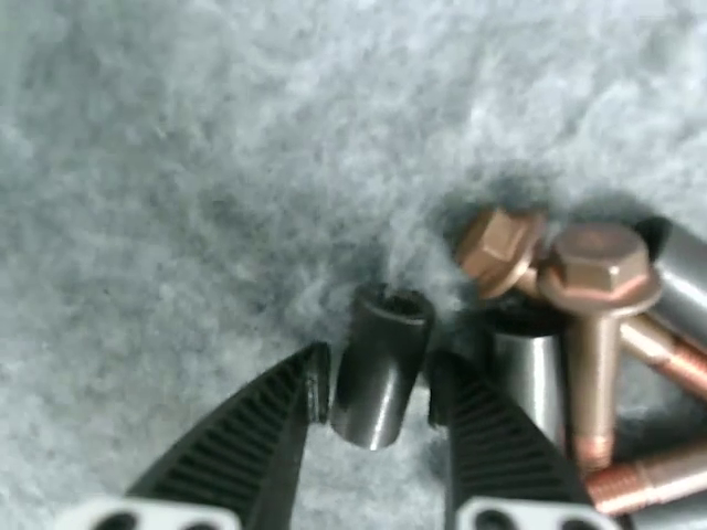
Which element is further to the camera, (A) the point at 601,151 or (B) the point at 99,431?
(B) the point at 99,431

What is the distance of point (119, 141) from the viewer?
5.39 inches

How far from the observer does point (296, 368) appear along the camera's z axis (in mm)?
118

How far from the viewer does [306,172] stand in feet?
0.43

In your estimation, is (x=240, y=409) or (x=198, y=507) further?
(x=240, y=409)

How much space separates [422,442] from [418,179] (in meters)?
0.08

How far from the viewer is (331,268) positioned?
139 millimetres

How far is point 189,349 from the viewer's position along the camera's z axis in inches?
6.05

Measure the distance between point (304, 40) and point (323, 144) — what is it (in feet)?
0.08

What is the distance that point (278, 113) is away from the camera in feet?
0.41

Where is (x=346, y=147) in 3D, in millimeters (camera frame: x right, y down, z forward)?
(-6, -30, 127)

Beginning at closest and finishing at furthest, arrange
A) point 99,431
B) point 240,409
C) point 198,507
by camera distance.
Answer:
point 198,507, point 240,409, point 99,431

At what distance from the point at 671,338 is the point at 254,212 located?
11.0 cm

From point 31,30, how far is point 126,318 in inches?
3.28

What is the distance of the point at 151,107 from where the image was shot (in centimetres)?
13.3

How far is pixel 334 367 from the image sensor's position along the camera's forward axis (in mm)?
149

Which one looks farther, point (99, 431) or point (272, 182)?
point (99, 431)

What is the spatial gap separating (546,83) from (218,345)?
0.377 ft

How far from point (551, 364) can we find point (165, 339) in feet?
0.37

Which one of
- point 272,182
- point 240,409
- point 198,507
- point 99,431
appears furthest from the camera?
point 99,431

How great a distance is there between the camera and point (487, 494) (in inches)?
3.20

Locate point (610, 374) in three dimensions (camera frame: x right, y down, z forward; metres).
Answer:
(0.057, 0.026, 0.118)

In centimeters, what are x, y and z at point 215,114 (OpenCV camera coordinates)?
(-4.0, -3.9, 13.0)
